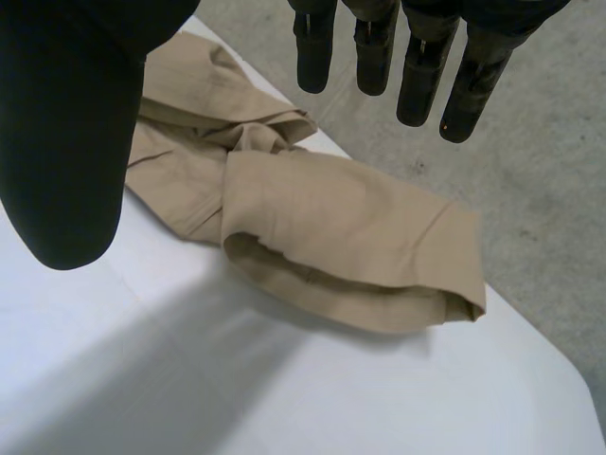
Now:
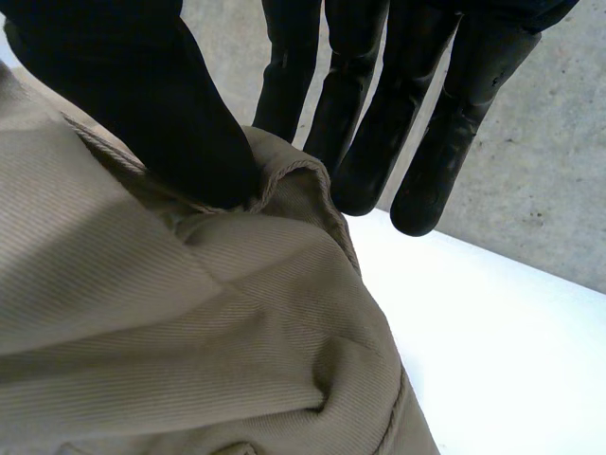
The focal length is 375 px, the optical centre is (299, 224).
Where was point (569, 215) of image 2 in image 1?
[441, 174]
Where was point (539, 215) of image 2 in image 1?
[421, 166]
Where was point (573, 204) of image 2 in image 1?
[447, 166]
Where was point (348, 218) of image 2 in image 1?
hidden
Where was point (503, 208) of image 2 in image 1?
[399, 151]
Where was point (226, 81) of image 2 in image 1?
out of view
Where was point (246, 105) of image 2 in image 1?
out of view
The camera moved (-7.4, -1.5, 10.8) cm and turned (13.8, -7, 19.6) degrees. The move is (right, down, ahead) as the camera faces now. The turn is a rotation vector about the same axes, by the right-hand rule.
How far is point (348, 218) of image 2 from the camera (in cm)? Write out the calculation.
Match in image 1: hidden, so can't triangulate
Estimated depth ≈ 56.4 cm
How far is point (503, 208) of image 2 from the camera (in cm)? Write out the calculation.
Match in image 1: (399, 151)
Lens distortion: small
Without the rotation = (399, 151) rotated by (-13.8, 7, -19.6) degrees = (430, 202)
Parallax in x = 430 - 503 = -73 px
Pixels from centre = 430 - 299 = 131 px
Depth = (focal length × move right - pixels from centre × move ahead) / parallax = (375 × (-7.4) - 131 × 10.8) / (-73) = (-2775 - 1414.8) / (-73) = -4189.8 / (-73) = 57.4 cm
